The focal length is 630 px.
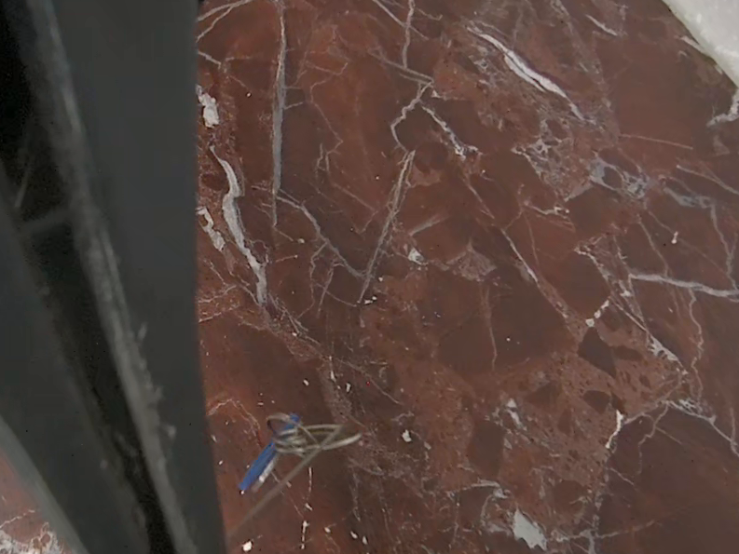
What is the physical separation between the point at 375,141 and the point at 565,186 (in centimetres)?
14.7

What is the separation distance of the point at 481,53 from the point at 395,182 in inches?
6.76

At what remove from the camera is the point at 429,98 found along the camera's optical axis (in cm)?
55.0

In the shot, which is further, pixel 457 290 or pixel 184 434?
pixel 457 290

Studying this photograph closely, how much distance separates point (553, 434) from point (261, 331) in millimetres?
185

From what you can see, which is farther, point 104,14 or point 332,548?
point 332,548

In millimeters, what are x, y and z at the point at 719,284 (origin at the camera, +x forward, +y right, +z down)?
(534, 234, 6)

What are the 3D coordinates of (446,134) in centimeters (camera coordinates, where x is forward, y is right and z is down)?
(53.3, 5.3, -10.4)

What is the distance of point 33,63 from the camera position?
0.060m

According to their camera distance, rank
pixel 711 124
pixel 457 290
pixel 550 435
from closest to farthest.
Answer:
pixel 550 435
pixel 457 290
pixel 711 124

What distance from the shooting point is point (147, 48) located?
6.4 centimetres

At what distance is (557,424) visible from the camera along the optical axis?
1.413 feet

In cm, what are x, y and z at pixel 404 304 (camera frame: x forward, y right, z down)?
(44.0, 1.8, 1.7)

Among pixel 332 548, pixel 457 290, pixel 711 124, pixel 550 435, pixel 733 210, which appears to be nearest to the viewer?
pixel 332 548

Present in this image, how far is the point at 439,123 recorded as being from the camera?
53.8cm

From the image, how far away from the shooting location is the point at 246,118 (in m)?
0.479

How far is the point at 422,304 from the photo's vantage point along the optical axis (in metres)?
0.444

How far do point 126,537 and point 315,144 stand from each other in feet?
1.434

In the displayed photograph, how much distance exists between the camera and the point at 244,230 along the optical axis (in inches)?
16.84

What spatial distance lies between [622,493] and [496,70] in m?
0.331

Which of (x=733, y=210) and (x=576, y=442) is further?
(x=733, y=210)

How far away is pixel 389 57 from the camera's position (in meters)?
0.562

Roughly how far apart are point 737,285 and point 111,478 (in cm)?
54.6
